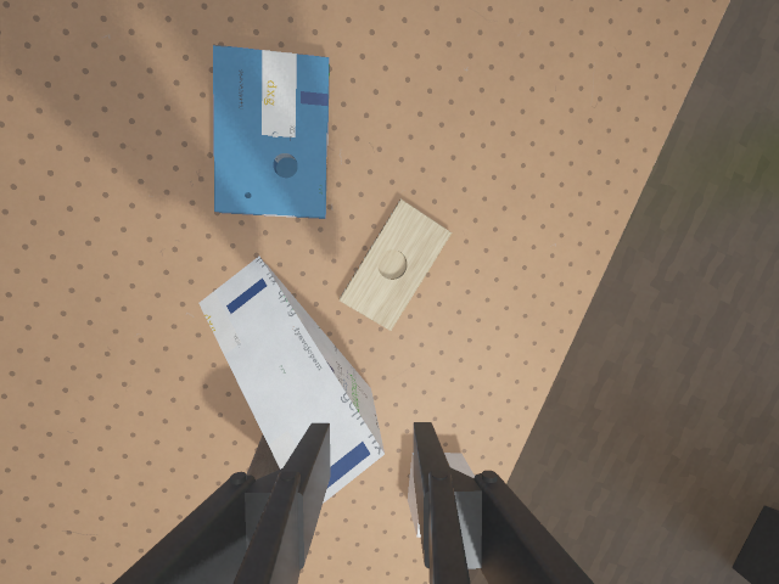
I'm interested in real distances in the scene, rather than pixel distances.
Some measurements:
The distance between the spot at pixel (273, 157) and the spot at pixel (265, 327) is 111 millimetres.
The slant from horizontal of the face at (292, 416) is 35°.
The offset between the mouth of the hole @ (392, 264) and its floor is 6 millimetres.
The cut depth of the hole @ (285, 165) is 12 millimetres.
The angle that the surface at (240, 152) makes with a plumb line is 90°.
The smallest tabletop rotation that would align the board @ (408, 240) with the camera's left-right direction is 58°.
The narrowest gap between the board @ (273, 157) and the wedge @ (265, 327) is 28 millimetres.
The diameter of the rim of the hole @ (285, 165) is 16 millimetres.
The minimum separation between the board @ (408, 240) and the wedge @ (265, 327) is 24 millimetres.
